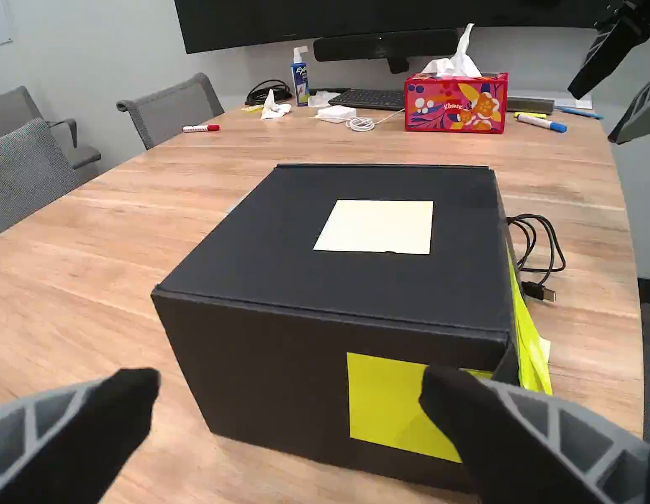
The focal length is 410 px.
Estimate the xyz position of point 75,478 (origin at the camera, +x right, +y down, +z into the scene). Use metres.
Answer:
(-0.048, 0.044, 0.069)

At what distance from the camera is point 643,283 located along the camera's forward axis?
56.45 inches

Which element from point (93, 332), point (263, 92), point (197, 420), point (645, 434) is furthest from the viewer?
point (263, 92)

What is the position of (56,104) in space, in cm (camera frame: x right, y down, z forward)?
(-159.4, -89.7, 220.8)

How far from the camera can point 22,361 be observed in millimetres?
419

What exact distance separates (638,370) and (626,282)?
14.1cm

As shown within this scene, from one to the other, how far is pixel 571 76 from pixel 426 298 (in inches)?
52.62

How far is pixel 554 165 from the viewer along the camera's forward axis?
2.451 feet

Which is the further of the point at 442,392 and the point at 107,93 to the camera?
the point at 107,93

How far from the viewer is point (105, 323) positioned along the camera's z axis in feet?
1.54

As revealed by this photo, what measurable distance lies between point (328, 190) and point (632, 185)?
4.576ft

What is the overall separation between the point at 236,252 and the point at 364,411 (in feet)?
0.45

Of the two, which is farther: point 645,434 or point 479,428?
point 645,434

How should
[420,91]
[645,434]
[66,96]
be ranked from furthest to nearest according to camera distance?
[66,96]
[645,434]
[420,91]

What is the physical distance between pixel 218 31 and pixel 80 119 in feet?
4.12

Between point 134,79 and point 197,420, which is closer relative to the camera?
point 197,420

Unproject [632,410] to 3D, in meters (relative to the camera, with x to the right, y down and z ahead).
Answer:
(0.258, 0.129, 0.310)

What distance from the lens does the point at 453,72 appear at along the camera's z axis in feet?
3.10

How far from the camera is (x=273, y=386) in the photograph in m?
0.26

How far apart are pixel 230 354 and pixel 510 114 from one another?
3.487ft

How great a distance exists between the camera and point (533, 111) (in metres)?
1.03

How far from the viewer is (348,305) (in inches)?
8.78

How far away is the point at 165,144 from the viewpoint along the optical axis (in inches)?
45.90
